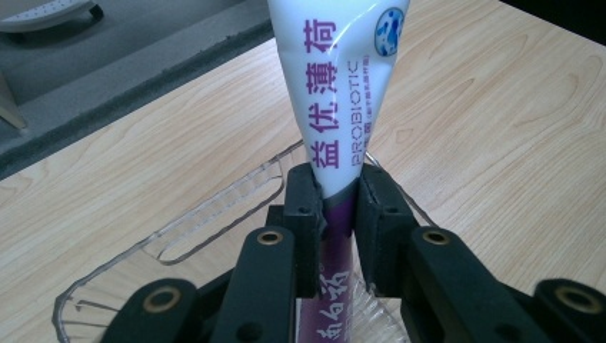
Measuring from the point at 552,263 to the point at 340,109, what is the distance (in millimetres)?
208

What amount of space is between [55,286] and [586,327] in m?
0.27

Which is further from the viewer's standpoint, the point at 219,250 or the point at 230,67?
the point at 230,67

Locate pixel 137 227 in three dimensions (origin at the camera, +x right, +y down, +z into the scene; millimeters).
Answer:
(-122, 42, 228)

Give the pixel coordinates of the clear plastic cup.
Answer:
(215, 215)

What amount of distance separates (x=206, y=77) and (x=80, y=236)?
0.18 m

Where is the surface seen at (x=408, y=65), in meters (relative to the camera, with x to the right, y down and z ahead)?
(0.104, -0.106, 0.307)

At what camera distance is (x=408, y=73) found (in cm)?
30.1

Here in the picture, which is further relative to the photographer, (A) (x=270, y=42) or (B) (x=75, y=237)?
(A) (x=270, y=42)

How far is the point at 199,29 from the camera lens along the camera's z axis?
140.8 cm

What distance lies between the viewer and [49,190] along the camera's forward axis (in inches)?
9.77

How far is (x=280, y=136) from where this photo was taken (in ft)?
0.88

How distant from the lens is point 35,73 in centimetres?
129.8

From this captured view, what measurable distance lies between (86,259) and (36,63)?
159.1 cm

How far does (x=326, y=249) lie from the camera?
0.09 metres

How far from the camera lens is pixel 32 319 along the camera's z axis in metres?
0.20

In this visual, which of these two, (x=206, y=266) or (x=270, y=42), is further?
(x=270, y=42)

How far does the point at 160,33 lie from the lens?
1.40 meters
